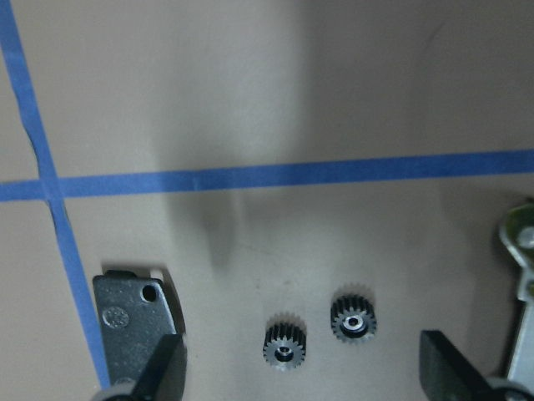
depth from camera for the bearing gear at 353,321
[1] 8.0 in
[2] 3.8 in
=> [1] 8.0 in
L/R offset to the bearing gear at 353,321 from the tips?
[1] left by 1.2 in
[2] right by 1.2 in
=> [2] right by 1.2 in
